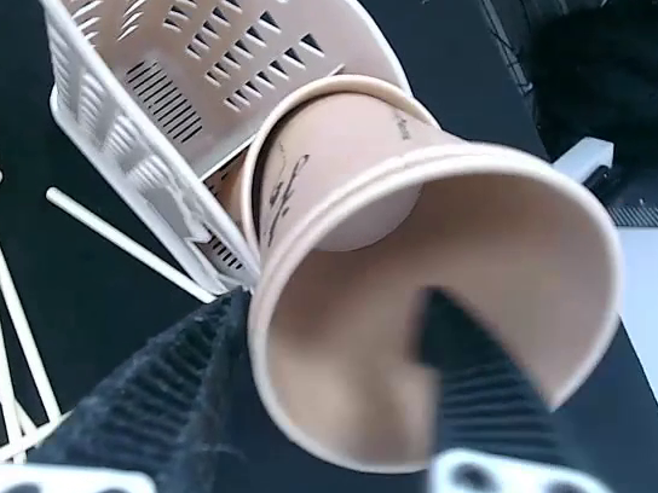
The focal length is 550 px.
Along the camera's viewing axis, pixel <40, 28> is 26.0 centimeters out.
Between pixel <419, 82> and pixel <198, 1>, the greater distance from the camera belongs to pixel <419, 82>.
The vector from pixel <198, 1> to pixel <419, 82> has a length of 16.5 centimeters.
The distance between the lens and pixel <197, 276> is 29.8 centimeters.
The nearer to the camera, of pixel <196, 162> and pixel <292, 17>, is pixel <292, 17>.
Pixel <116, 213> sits 28.1 centimeters from the camera.
